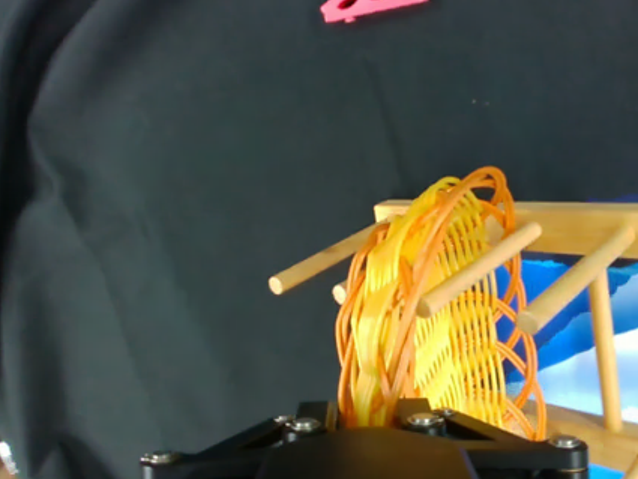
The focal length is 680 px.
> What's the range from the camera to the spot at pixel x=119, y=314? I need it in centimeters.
48.8 centimeters
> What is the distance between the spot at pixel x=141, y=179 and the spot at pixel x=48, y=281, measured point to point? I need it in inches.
4.5 inches
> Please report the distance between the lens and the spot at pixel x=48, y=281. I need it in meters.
0.495 meters
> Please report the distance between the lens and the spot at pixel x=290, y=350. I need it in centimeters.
44.9 centimeters
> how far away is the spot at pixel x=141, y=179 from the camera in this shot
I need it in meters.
0.445 meters
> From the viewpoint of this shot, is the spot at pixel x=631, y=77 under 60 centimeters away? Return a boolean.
True
